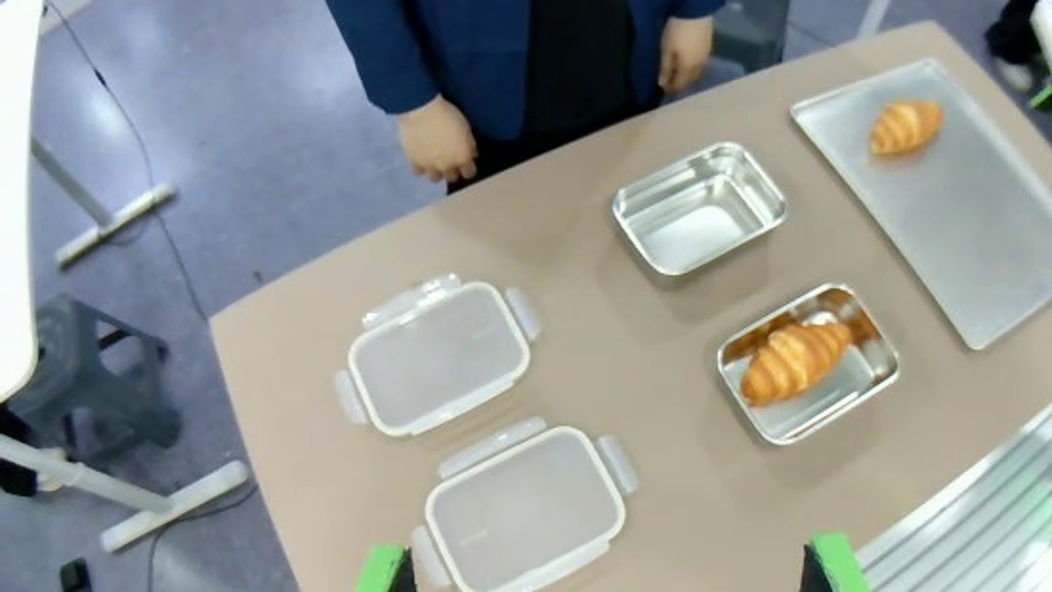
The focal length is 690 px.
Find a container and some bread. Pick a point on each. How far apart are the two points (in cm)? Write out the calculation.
Container: pixel (524, 508), depth ≈ 69.5 cm
Bread: pixel (799, 356), depth ≈ 71.4 cm
Difference in the image plane ≈ 32.7 cm
Depth difference = 71.4 - 69.5 = 1.9 cm
Distance = √(difference in the image plane² + depth difference²) = √(32.7² + 1.9²) = 32.8 cm
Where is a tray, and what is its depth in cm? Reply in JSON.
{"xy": [986, 235], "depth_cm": 83.6}
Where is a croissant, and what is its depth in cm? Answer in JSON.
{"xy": [905, 126], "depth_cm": 84.1}
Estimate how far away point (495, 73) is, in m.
0.774
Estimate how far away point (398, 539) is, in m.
0.679
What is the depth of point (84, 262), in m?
1.766
